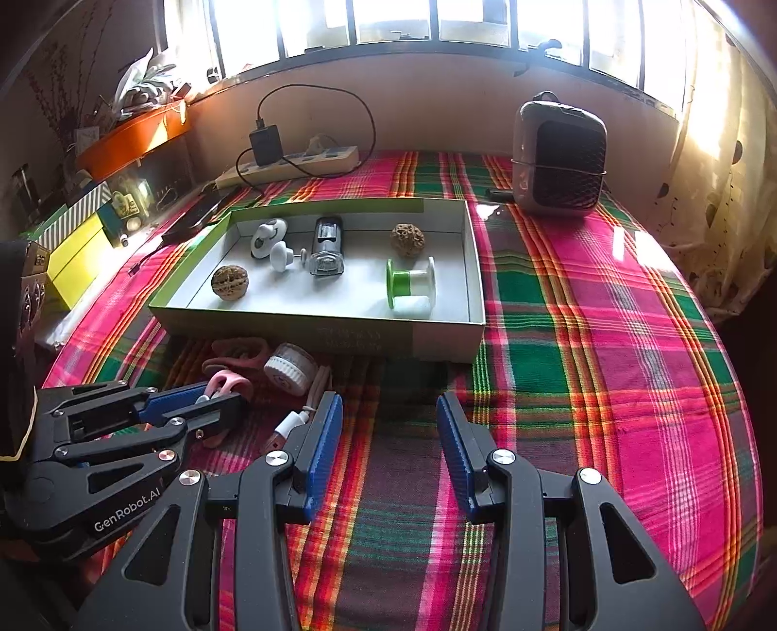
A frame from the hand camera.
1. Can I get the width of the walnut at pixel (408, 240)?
1.1 inches.
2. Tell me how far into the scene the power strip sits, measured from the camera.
15.6 inches.
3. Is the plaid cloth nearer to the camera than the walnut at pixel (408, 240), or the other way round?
The plaid cloth.
